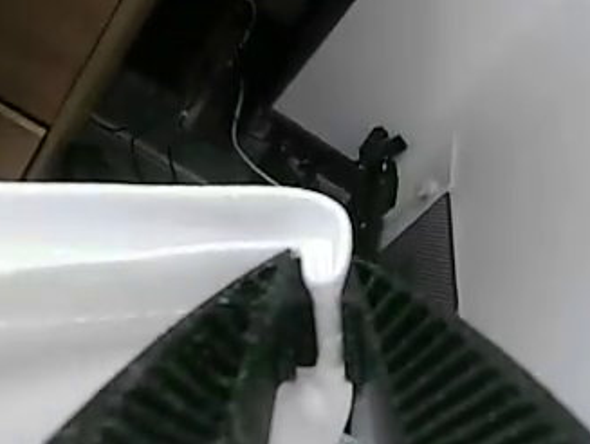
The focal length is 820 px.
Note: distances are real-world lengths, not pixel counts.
Q: Let me check the distance from the spot at pixel (387, 334) to the spot at pixel (462, 340).
A: approximately 0.4 inches
Q: Tell me the distance from the viewpoint to the spot at pixel (76, 6).
A: approximately 33.8 inches
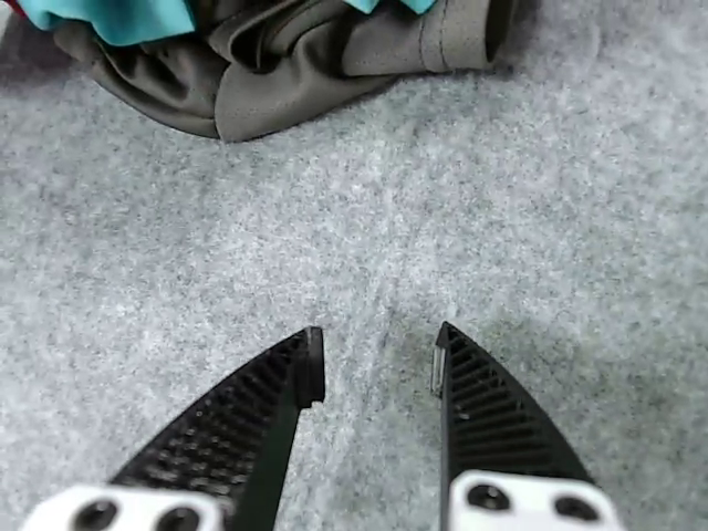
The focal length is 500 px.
Q: Let me check the distance from the spot at pixel (29, 177) to the spot at pixel (248, 453).
A: approximately 6.6 inches
Q: Tell me the distance from the viewpoint to the spot at pixel (248, 453).
A: approximately 3.4 inches
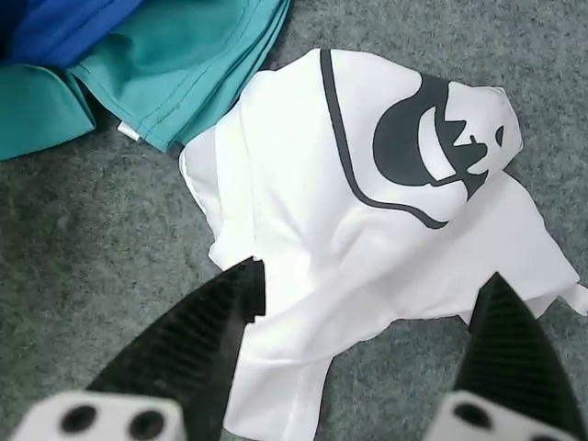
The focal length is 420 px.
Q: Let me check the distance from the spot at pixel (100, 297) to the spot at pixel (158, 392).
A: approximately 7.1 inches
Q: Tell me the distance from the viewpoint to the spot at pixel (370, 215).
A: approximately 6.8 inches
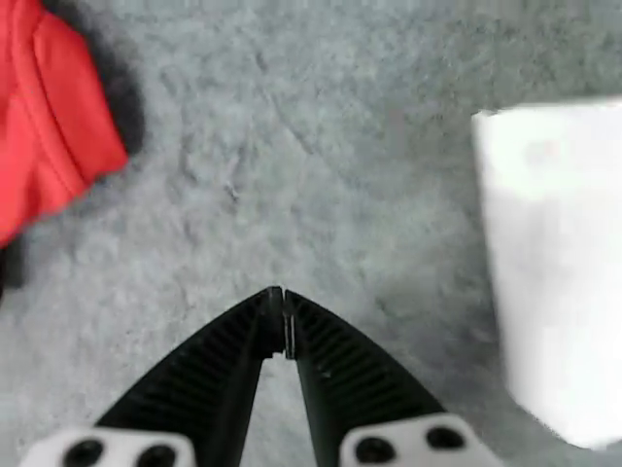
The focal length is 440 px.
Q: Let me check the distance from the spot at pixel (447, 308) to the spot at pixel (431, 212).
A: approximately 1.8 inches
Q: Tell me the distance from the viewpoint to the spot at pixel (179, 203).
A: approximately 7.3 inches
